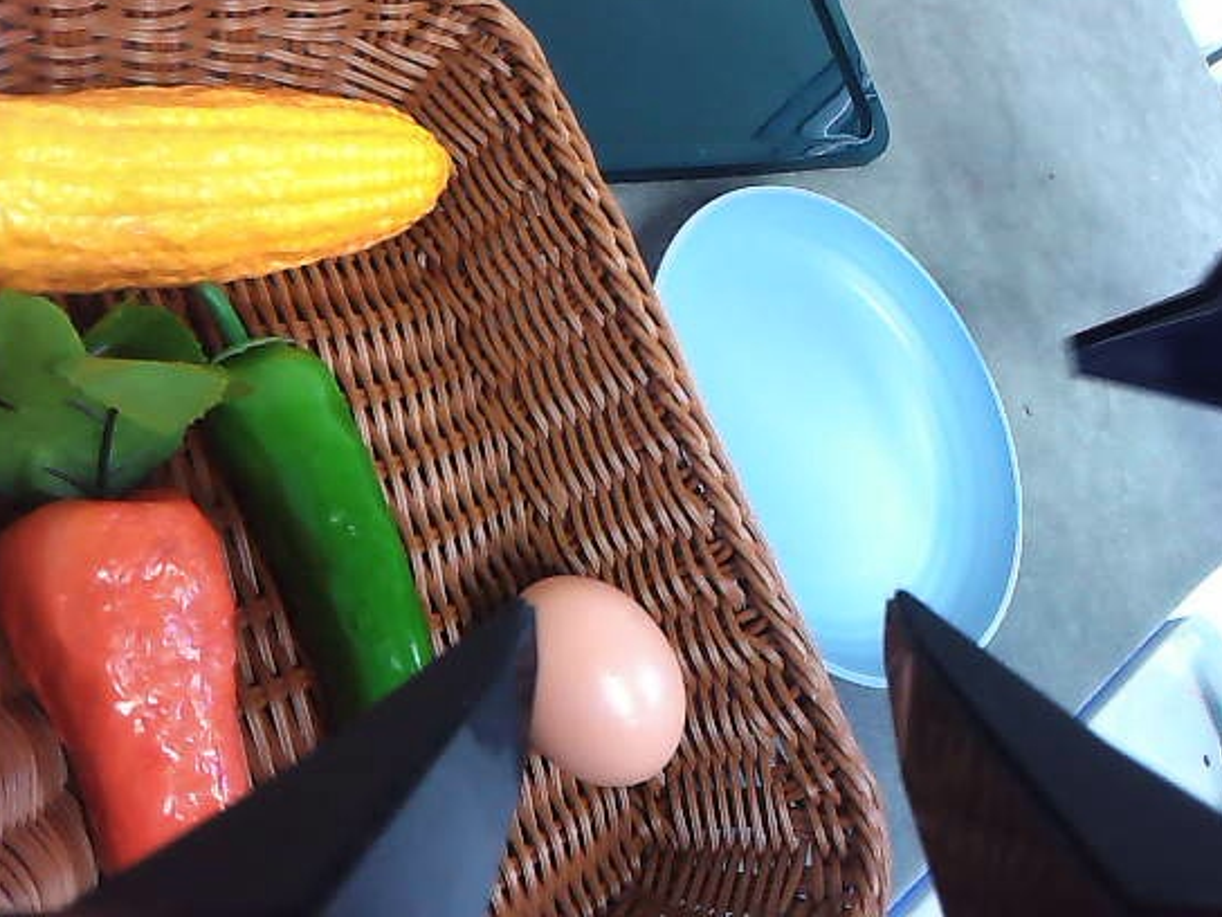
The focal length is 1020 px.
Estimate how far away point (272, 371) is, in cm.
24.3
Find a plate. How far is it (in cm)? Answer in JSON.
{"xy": [843, 378], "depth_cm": 44.3}
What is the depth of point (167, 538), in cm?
21.1
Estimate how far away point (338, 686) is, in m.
0.242
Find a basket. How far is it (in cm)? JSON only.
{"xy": [499, 344], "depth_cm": 31.5}
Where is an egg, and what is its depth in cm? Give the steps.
Position in the image: (609, 709)
Opposite edges: (601, 583), (611, 785)
Size in the image = √((611 - 601)² + (785 - 583)²) = 202 px
True size ≈ 5.1 cm
Distance = focal length × true size / size in the image = 1020 × 5.1 / 202 = 25.8 cm
